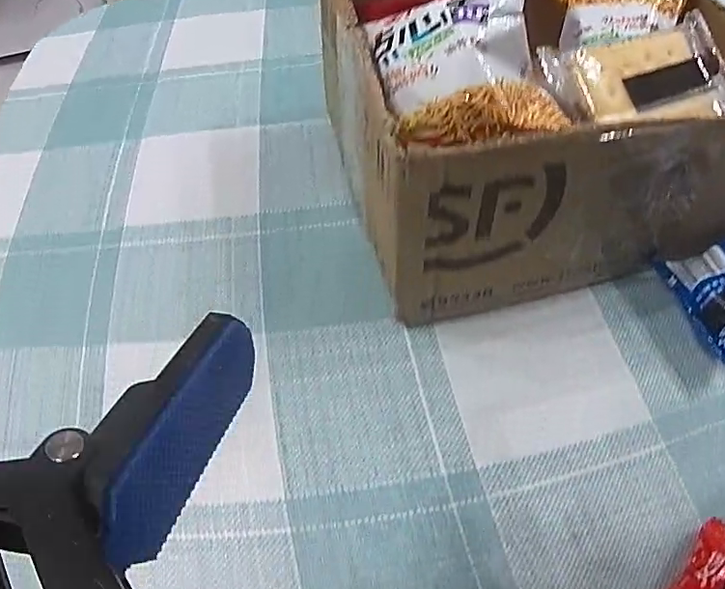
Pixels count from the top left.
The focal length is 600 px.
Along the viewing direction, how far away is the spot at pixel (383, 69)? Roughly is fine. 217 millimetres.
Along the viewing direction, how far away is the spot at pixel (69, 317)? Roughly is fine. 274 millimetres.
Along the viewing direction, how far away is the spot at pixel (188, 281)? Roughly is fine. 286 millimetres.
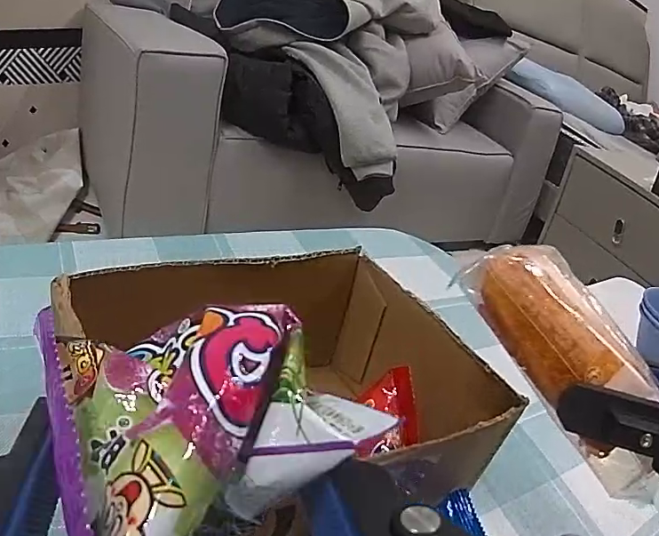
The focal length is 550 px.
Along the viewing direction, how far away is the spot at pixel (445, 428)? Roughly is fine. 309 millimetres.
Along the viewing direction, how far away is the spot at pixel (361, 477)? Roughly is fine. 97 millimetres.
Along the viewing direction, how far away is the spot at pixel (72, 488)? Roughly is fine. 77 millimetres.
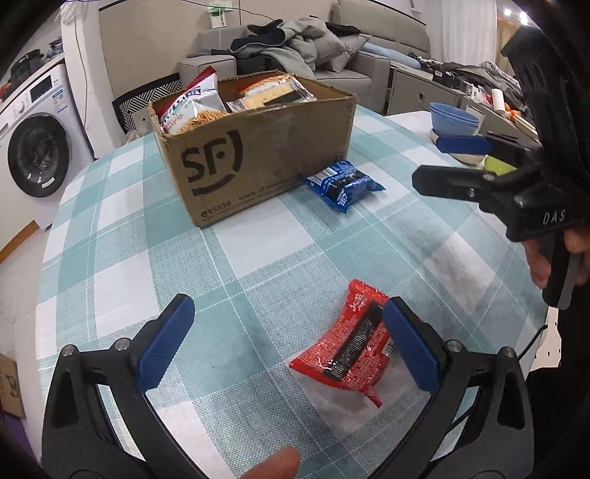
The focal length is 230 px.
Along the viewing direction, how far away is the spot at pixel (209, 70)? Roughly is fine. 183 millimetres.
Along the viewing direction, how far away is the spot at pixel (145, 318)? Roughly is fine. 156 millimetres.
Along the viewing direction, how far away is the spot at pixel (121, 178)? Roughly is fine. 296 millimetres.
